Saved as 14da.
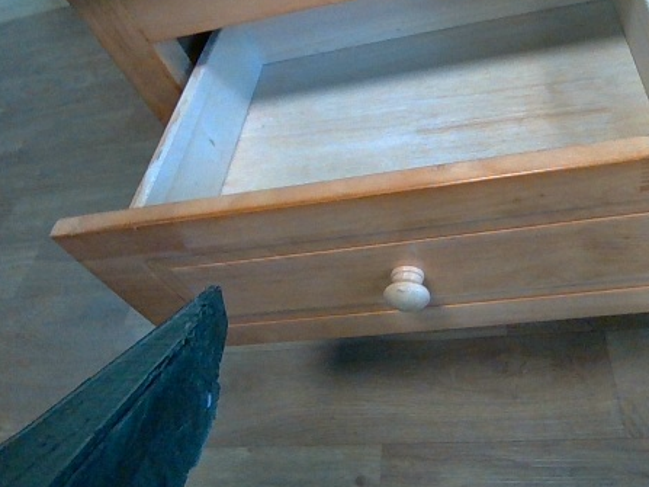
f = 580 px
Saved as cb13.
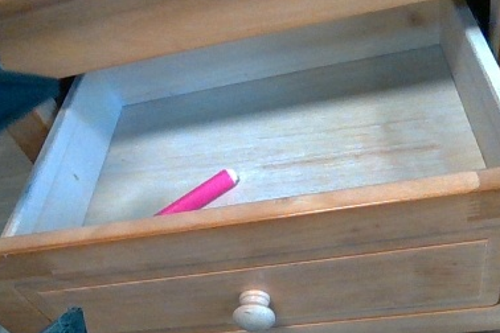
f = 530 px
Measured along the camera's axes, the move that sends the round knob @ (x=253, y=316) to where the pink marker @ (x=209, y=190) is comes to 1 inch left, 3 inches up and 5 inches forward.
